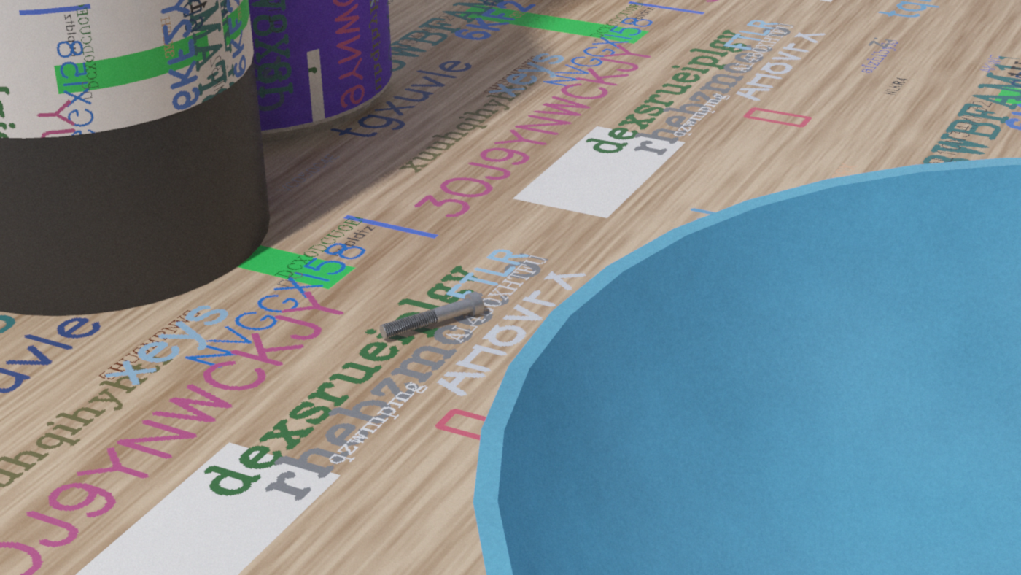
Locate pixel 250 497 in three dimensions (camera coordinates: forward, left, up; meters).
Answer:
(0.299, 0.045, -0.036)

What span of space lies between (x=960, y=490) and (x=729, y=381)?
0.140ft

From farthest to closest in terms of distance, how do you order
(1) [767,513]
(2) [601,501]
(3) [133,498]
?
(3) [133,498] > (1) [767,513] > (2) [601,501]

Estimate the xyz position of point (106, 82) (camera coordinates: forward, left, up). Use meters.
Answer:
(0.336, 0.078, 0.040)

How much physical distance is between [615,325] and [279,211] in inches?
6.15

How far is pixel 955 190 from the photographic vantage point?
29.1 cm

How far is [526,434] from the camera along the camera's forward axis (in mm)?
231

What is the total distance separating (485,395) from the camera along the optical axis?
1.071ft

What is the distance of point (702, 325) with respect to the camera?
0.894ft

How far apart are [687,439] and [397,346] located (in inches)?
3.68

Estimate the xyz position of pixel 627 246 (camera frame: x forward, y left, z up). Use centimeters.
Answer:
(37.8, -2.6, 0.9)

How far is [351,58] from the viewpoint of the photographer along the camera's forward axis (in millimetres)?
431

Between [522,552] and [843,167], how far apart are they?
8.71 inches

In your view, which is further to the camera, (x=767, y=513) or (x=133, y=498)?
(x=133, y=498)

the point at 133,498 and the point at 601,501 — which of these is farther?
the point at 133,498

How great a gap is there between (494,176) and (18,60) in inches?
4.81

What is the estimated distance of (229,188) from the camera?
1.199 ft

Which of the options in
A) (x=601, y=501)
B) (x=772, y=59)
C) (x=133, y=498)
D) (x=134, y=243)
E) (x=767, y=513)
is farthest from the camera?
(x=772, y=59)

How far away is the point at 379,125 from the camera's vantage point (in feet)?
1.44

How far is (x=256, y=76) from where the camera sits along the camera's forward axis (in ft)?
1.37

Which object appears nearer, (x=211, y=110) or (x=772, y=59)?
(x=211, y=110)

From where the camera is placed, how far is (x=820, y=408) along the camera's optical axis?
280 millimetres

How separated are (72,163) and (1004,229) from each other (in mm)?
177
